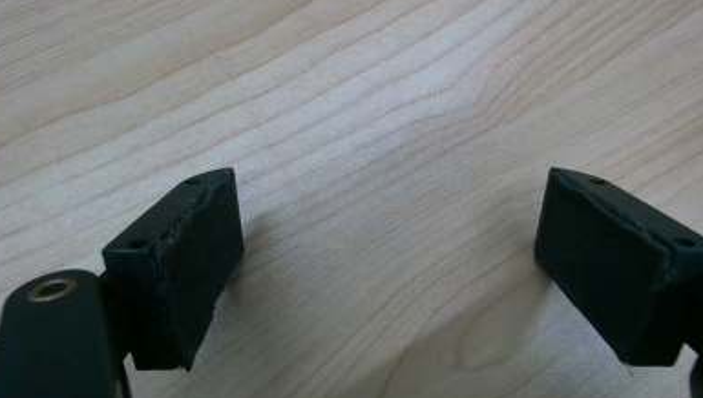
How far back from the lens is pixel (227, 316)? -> Roughly 0.098 m
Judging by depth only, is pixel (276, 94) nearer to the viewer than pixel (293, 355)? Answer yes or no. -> No
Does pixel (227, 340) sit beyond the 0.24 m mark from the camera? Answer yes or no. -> No
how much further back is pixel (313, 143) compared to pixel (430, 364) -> Roughly 0.020 m
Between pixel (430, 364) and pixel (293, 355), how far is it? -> Roughly 0.033 m
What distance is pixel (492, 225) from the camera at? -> Roughly 0.106 m
